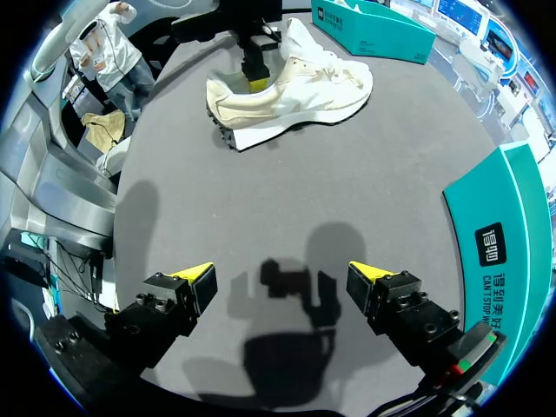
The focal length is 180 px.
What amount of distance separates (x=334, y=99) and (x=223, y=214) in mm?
230

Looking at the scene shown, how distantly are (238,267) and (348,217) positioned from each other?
0.500 ft

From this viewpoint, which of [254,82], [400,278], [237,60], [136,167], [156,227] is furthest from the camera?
[237,60]

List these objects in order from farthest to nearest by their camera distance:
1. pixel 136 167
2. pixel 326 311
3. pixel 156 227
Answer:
pixel 136 167 > pixel 156 227 > pixel 326 311

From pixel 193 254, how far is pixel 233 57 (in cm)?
51.4

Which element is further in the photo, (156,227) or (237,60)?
(237,60)

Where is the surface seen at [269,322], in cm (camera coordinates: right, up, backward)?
(-1.5, -14.9, -18.7)

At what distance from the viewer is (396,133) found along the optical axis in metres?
0.257

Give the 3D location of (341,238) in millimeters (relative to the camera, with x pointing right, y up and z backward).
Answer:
(74, -47, -214)

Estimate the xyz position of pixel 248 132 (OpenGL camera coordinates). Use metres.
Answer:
(-0.047, 0.097, -0.250)

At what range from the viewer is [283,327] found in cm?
18.3

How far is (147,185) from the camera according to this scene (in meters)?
0.276

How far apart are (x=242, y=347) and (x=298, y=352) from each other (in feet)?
0.234

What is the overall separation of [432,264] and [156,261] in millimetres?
409

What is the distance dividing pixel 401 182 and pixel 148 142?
0.496 meters

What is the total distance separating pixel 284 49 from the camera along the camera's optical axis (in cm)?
16.9

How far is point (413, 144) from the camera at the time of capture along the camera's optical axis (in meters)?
0.247

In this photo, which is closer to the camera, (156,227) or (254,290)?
(254,290)

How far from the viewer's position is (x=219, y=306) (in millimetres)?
199

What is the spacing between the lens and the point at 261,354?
0.563ft

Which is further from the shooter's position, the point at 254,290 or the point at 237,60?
the point at 237,60

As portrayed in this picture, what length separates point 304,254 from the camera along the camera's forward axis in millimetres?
213

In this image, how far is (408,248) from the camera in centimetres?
19.7
